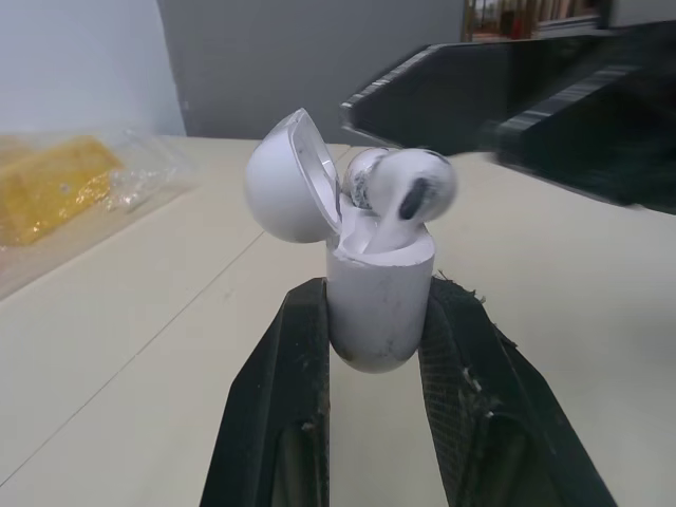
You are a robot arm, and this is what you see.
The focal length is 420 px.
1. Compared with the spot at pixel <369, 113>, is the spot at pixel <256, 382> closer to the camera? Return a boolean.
true
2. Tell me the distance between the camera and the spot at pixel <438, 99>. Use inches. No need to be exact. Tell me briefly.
Depth: 4 in.
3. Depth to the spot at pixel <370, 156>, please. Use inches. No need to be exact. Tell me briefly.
It's about 3 in away.
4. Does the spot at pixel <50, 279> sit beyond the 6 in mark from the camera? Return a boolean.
true
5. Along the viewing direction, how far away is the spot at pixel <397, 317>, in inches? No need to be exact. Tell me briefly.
Roughly 3 in.
